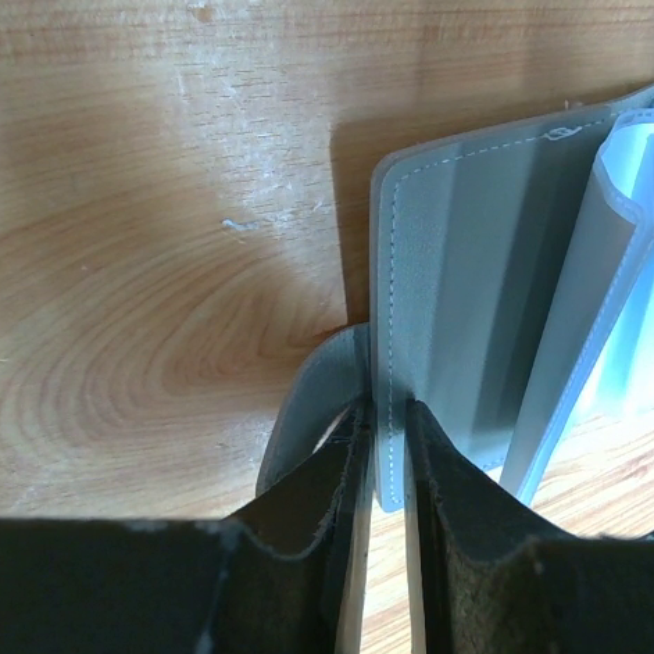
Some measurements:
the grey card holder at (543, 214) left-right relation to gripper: right
